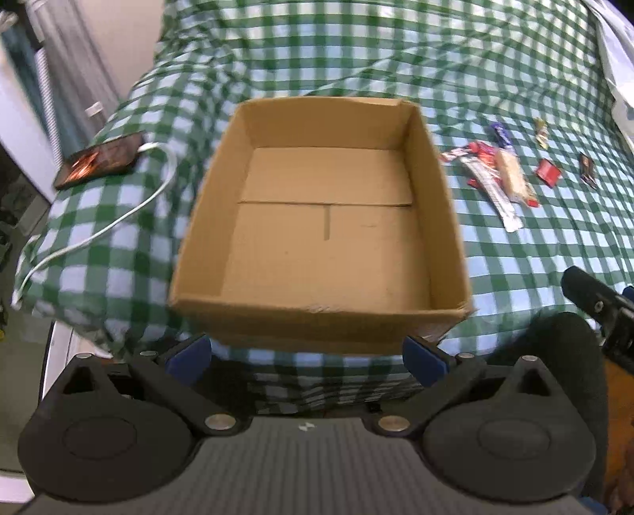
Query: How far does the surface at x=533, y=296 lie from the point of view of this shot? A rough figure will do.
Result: ~34 centimeters
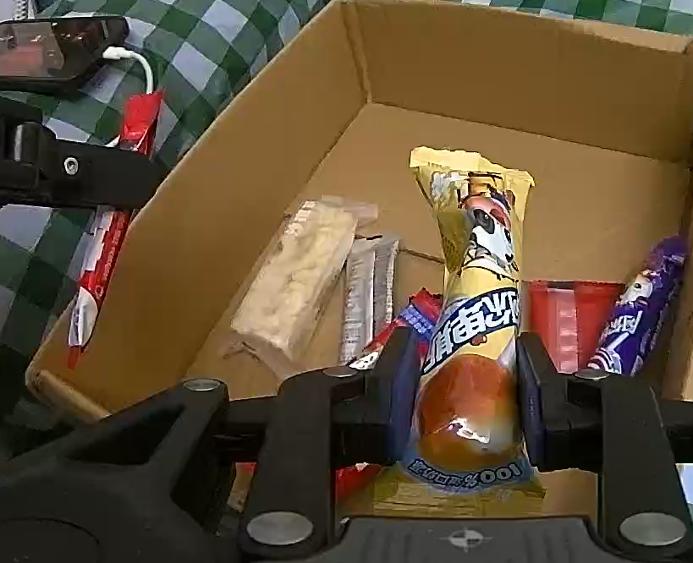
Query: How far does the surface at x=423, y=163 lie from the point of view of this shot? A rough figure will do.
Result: ~17 centimeters
